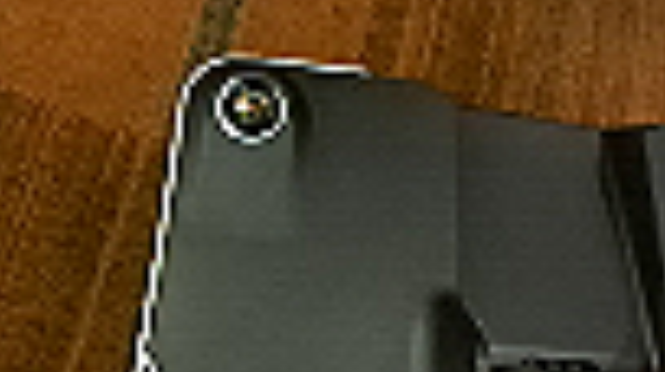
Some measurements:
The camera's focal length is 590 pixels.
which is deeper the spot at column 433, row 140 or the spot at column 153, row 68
the spot at column 153, row 68
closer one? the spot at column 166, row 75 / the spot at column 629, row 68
the spot at column 166, row 75
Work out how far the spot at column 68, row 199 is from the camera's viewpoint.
67.6 centimetres
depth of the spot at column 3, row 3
72.1 centimetres
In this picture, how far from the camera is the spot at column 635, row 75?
88.0 centimetres
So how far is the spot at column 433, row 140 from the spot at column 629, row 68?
55.4 centimetres
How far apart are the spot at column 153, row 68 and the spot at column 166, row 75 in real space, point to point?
1.8 centimetres
